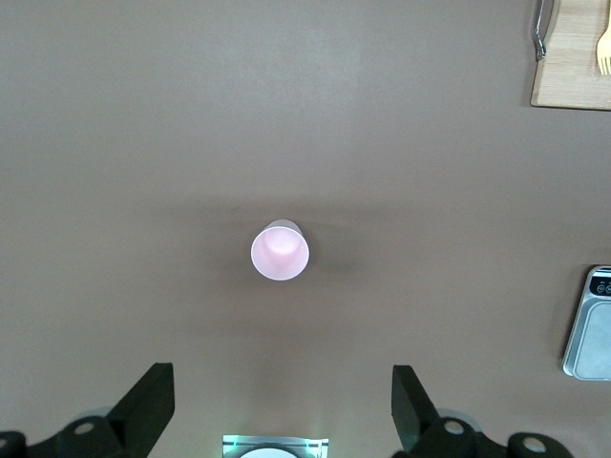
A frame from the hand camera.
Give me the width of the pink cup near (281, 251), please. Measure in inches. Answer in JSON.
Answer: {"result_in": 3.3}
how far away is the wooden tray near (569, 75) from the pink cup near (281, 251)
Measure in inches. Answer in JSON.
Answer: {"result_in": 18.8}
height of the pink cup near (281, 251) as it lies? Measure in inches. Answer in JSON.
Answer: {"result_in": 2.5}
